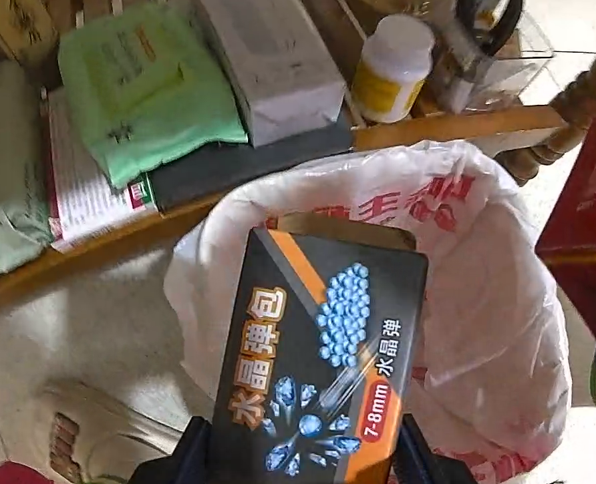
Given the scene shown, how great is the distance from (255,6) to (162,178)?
14.7cm

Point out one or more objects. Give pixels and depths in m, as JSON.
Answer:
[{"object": "open white plastic trash bag", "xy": [493, 299], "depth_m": 0.288}, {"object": "white pill bottle", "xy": [393, 69], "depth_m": 0.259}, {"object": "long white box", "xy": [266, 45], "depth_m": 0.259}, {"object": "low wooden shelf", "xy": [52, 266], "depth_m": 0.275}]

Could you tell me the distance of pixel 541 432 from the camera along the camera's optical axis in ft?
0.712

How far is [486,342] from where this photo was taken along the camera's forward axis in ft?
0.963

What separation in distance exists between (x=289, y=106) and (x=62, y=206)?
0.583 feet

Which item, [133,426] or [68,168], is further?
[133,426]

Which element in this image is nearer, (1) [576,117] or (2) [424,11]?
(2) [424,11]

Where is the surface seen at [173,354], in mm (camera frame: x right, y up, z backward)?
(-140, -121, -429)

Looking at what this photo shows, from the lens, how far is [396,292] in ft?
0.340

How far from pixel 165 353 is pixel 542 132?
0.470m

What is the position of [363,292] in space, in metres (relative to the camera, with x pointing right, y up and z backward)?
(0.017, -0.013, -0.105)

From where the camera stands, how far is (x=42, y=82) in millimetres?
299

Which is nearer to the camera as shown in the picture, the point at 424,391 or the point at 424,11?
the point at 424,11

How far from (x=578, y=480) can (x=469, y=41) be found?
0.567m

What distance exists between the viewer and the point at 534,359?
0.802ft

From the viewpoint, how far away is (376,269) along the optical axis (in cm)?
10.6

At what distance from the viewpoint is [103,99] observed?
250mm

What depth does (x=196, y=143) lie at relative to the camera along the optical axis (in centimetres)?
25.9
